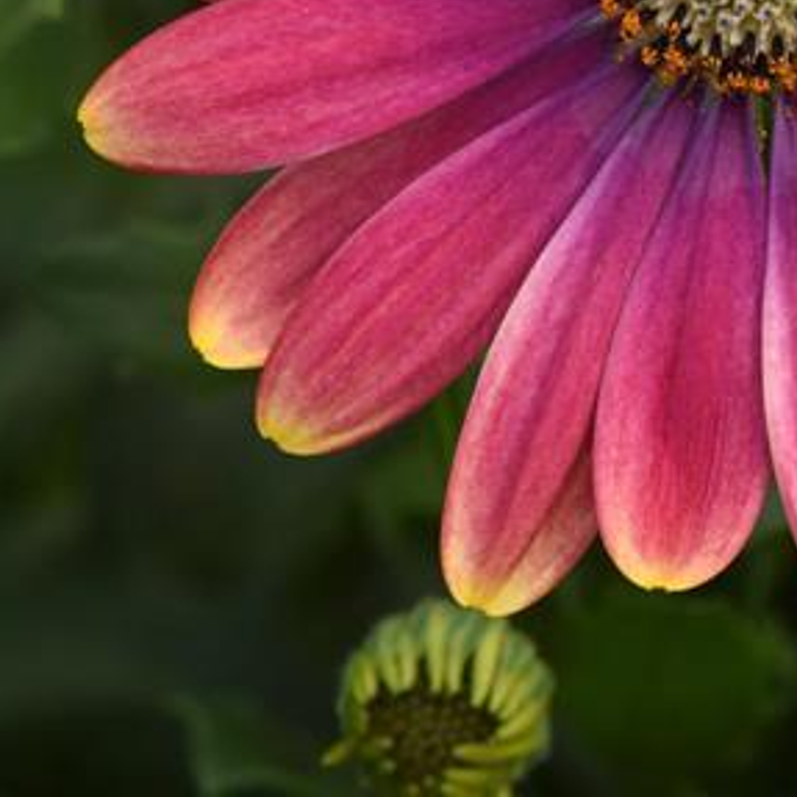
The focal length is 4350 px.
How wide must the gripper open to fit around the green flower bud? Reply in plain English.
Looks like 1.0 centimetres.
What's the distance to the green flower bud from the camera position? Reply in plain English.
That's 20.5 centimetres.
